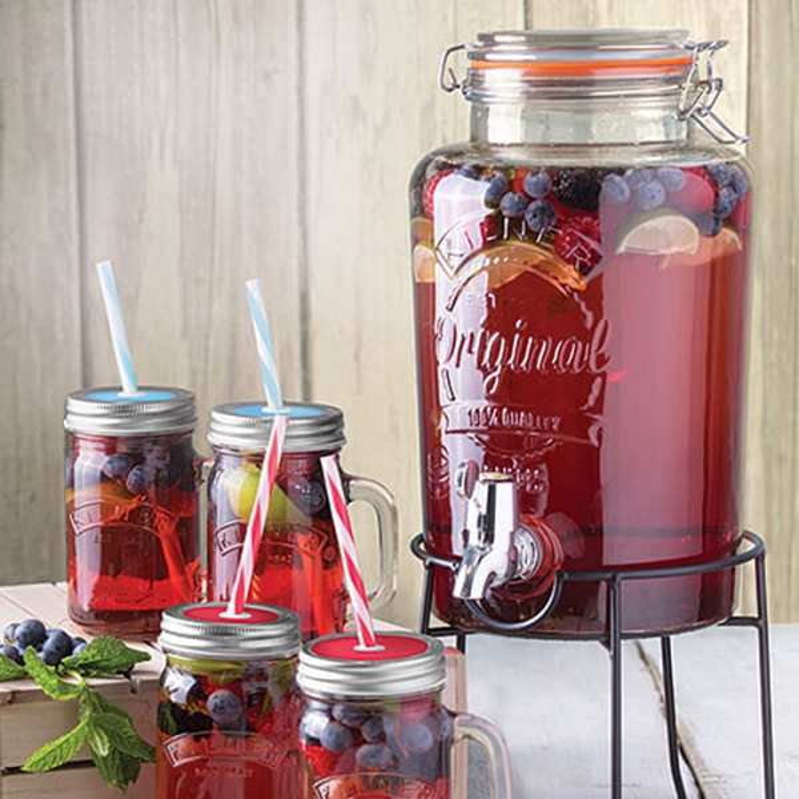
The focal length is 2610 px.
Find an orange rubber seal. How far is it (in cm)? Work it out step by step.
Pixel: (589, 68)
Opposite edges: (472, 68), (690, 63)
Size in the image = sqrt((690 - 472)**2 + (68 - 63)**2) = 218 px
Physical size ~ 11.3 cm
Depth = focal length * physical size / size in the image = 2610 * 11.3 / 218 = 135.3 cm
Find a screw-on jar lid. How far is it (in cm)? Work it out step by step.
Pixel: (372, 666)
Opposite edges: (298, 669), (445, 663)
Size in the image = sqrt((445 - 298)**2 + (669 - 663)**2) = 147 px
Physical size ~ 7.2 cm
Depth = focal length * physical size / size in the image = 2610 * 7.2 / 147 = 127.8 cm
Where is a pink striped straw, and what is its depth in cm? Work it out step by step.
Pixel: (257, 520)
Opposite edges: (233, 615), (284, 413)
Size in the image = sqrt((284 - 233)**2 + (615 - 413)**2) = 208 px
Physical size ~ 11.0 cm
Depth = focal length * physical size / size in the image = 2610 * 11.0 / 208 = 138.0 cm
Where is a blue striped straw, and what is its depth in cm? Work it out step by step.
Pixel: (117, 328)
Opposite edges: (103, 261), (131, 393)
Size in the image = sqrt((131 - 103)**2 + (393 - 261)**2) = 135 px
Physical size ~ 7.9 cm
Depth = focal length * physical size / size in the image = 2610 * 7.9 / 135 = 152.7 cm
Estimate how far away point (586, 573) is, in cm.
134.6
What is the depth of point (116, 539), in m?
1.500
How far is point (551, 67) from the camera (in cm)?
135.2
